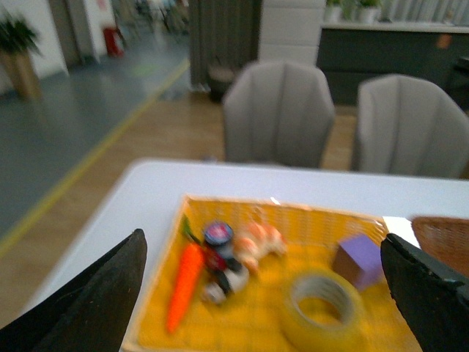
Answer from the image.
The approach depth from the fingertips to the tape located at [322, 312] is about 0.183 metres.
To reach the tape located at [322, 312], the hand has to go right.
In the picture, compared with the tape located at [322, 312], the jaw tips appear higher.
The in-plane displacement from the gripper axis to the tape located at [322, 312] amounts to 0.116 metres to the right and 0.295 metres down.
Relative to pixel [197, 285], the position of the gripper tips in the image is higher.
